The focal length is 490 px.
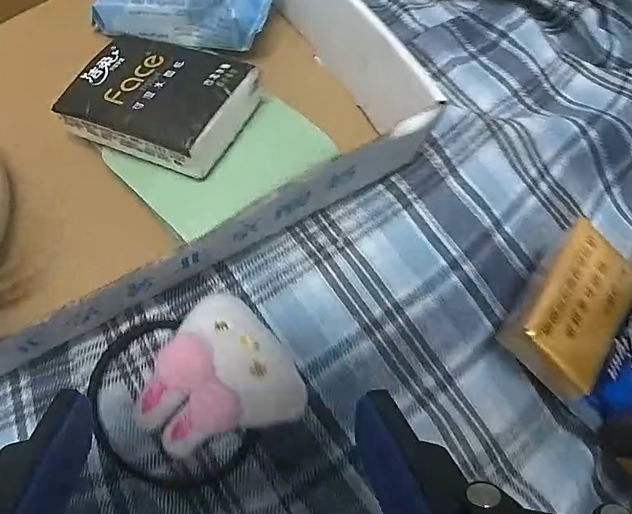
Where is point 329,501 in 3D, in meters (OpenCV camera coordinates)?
(0.007, 0.079, 0.145)

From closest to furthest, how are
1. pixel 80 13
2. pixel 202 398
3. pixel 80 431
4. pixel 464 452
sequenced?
pixel 80 431
pixel 202 398
pixel 464 452
pixel 80 13

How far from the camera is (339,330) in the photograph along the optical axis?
16.8 centimetres

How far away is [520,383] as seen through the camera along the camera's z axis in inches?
6.68

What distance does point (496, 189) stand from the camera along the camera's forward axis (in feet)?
0.66

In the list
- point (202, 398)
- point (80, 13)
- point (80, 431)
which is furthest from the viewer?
point (80, 13)

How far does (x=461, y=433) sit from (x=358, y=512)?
45 millimetres

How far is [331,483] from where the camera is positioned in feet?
0.48

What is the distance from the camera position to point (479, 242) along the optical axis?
0.622 feet

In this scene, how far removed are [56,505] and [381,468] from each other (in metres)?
0.07

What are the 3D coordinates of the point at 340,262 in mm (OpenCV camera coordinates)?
(9, 2, 178)

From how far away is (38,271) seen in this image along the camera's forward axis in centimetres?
15.8

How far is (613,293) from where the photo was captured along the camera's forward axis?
0.15 meters

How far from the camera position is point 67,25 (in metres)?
0.20

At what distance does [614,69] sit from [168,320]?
27.2 cm

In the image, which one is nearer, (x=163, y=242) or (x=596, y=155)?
(x=163, y=242)

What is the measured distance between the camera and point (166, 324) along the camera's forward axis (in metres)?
0.16

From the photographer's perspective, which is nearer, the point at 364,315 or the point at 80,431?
the point at 80,431

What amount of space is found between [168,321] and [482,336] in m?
0.12

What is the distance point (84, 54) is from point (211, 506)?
7.91 inches

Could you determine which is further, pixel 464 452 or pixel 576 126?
pixel 576 126

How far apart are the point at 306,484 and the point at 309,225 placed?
9.2cm

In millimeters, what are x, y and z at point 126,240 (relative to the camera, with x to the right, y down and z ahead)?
(-68, -6, 167)
